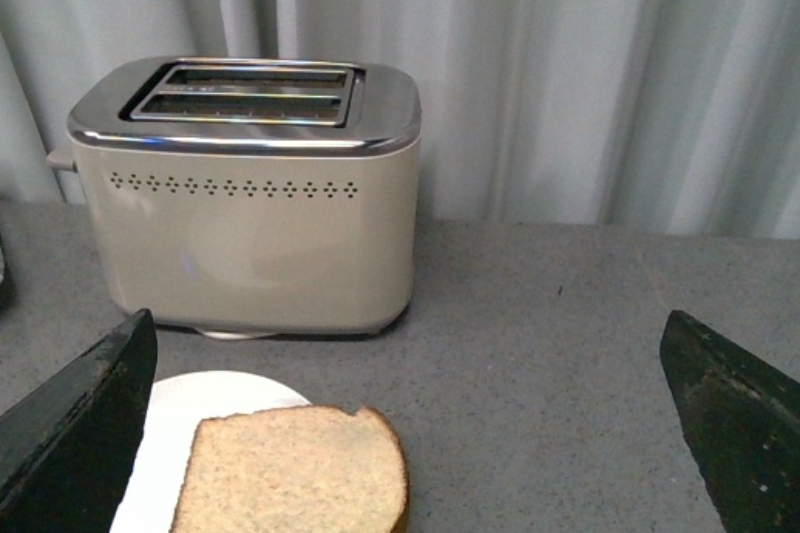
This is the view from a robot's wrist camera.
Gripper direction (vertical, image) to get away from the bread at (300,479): up.
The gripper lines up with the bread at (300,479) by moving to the left.
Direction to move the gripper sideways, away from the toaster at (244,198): right.
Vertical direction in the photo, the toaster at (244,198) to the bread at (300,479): down.
